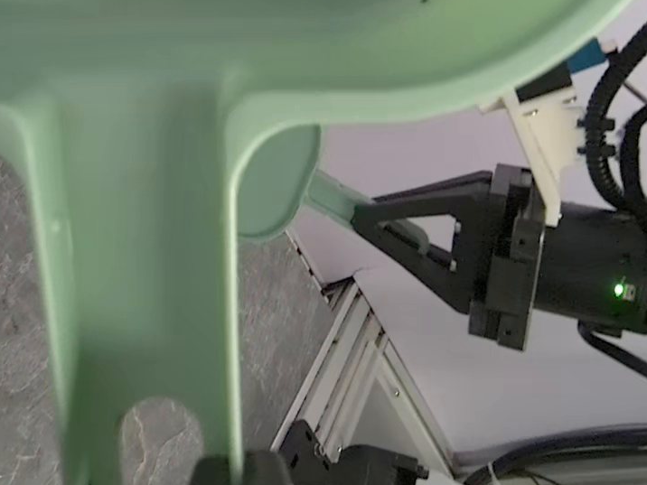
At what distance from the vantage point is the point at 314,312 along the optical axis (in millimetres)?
750

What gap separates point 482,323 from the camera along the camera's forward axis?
33.9 centimetres

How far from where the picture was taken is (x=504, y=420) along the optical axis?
888 mm

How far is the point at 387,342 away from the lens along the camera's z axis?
2.848 ft

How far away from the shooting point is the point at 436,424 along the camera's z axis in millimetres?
910

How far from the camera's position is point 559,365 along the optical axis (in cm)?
82.1

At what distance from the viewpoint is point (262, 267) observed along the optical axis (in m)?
0.69

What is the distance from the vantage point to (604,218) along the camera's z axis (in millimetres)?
339

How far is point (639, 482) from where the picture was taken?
2.677 ft
